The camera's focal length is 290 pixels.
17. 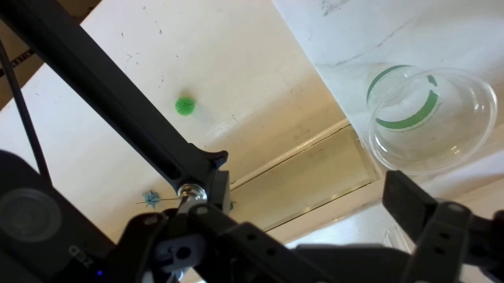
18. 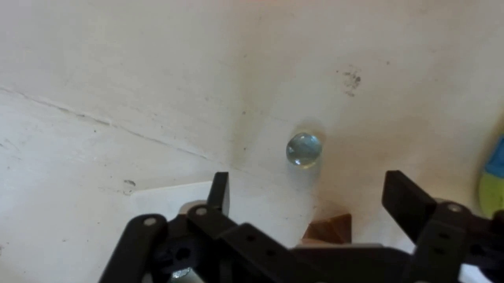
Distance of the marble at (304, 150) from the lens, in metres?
Its depth is about 0.162 m.

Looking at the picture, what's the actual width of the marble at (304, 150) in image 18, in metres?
0.020 m or so.

